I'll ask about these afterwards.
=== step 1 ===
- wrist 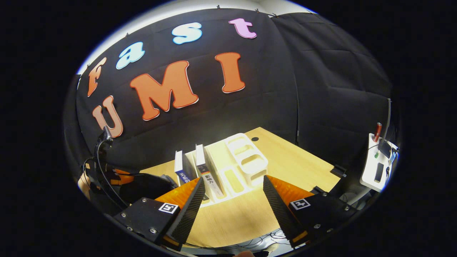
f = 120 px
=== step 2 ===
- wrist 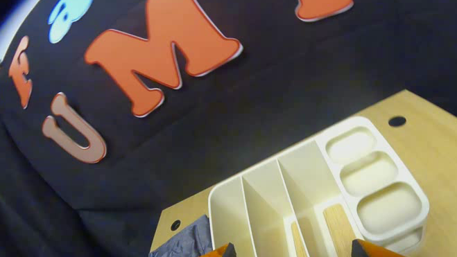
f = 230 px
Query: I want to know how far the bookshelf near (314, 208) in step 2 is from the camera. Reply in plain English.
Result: Close to 45 cm.
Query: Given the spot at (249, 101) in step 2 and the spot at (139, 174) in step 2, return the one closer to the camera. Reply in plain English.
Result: That would be the spot at (249, 101) in step 2.
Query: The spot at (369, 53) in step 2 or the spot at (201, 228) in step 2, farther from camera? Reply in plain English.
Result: The spot at (201, 228) in step 2, it's more distant.
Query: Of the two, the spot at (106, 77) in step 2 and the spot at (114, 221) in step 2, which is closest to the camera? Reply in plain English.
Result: The spot at (106, 77) in step 2 is nearer.
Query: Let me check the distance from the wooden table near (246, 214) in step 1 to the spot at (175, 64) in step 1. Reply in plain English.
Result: Straight line: 90 cm.
